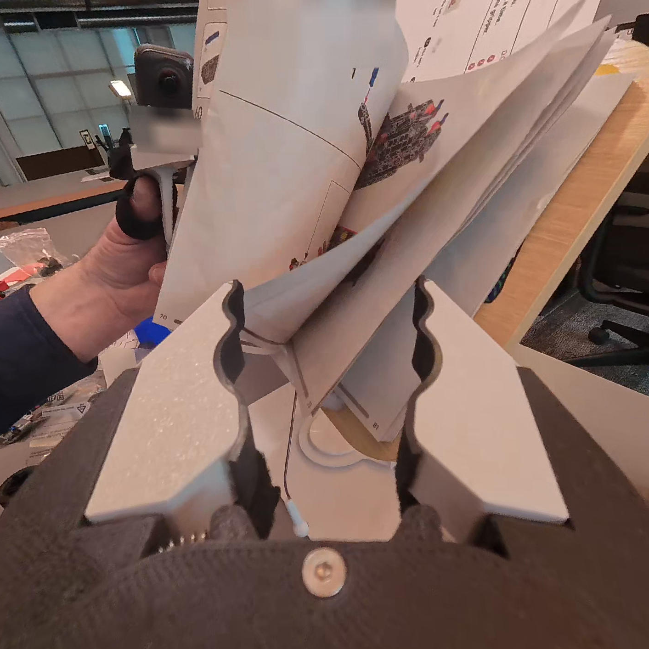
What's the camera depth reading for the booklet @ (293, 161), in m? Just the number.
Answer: 0.168
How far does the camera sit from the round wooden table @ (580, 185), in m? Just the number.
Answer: 0.157
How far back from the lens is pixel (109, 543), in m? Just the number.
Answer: 0.057
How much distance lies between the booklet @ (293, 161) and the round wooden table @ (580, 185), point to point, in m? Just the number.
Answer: 0.126
